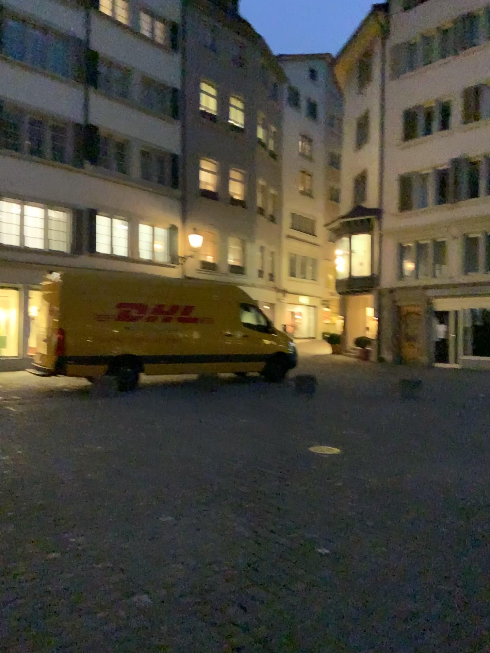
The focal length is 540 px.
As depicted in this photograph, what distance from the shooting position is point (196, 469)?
4.91 meters

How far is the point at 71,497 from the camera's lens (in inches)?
162

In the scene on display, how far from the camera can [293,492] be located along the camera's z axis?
4297mm

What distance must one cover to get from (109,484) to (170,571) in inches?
65.9

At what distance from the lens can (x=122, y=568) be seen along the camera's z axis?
294cm

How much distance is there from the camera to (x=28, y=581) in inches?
110

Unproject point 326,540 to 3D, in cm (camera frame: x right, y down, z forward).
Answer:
(51, 137, 334)

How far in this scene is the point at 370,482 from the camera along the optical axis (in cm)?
454

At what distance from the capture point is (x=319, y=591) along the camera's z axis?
106 inches

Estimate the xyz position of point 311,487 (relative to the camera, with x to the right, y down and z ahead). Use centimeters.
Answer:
(55, 137, 443)

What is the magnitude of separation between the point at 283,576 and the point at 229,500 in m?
1.28

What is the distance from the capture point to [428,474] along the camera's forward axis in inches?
187

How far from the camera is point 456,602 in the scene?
259cm

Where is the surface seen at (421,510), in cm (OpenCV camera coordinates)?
(126, 136, 386)
